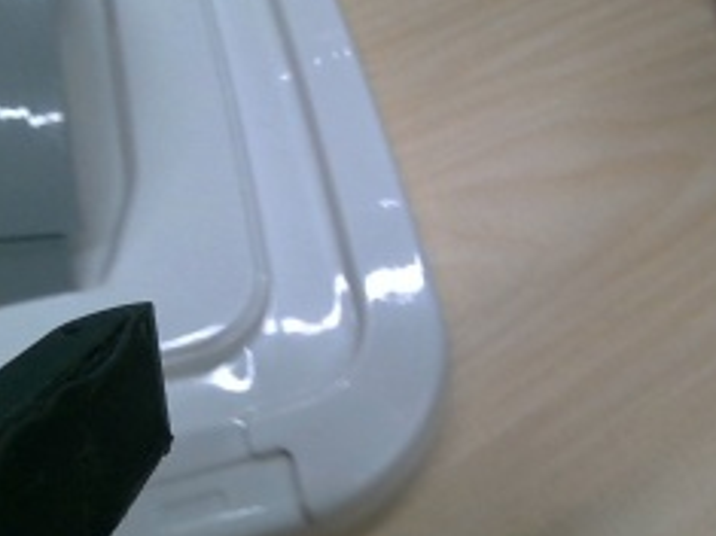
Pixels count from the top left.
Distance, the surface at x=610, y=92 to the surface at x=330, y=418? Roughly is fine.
0.13 m

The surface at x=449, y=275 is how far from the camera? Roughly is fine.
0.16 m

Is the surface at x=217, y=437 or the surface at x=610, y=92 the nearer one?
the surface at x=217, y=437

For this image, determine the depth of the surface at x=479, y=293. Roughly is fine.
0.16 m

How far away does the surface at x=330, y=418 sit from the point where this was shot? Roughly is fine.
0.13 m

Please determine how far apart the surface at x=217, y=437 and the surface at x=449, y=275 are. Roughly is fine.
0.07 m

